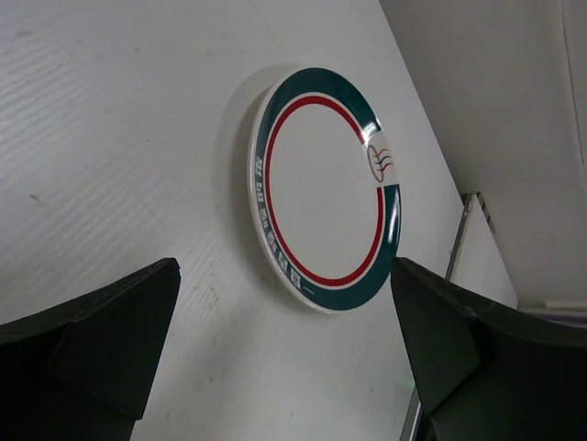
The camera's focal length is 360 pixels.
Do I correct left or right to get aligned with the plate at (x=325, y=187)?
right
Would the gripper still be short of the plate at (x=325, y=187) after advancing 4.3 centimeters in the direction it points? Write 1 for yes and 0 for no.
1
